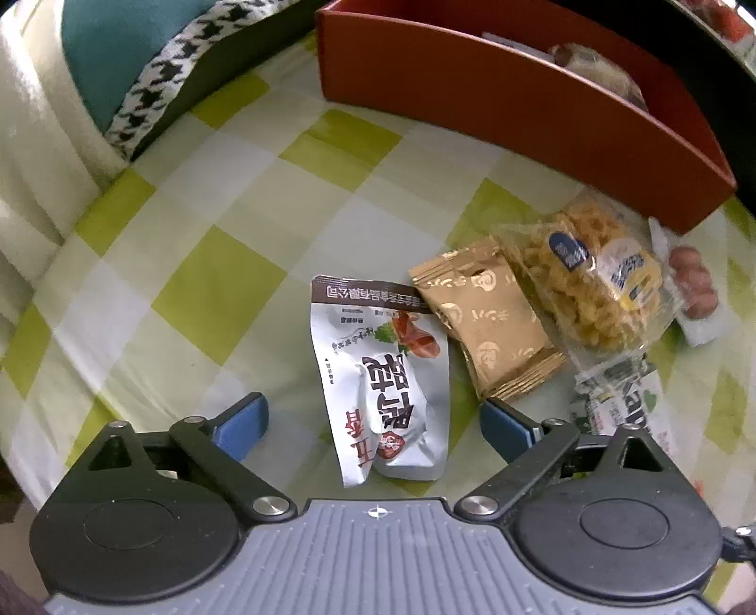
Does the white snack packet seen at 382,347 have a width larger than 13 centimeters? No
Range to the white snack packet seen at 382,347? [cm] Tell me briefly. The camera is 15 centimeters from the white snack packet seen at 382,347.
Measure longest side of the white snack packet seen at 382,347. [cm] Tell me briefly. That's around 9 centimeters.
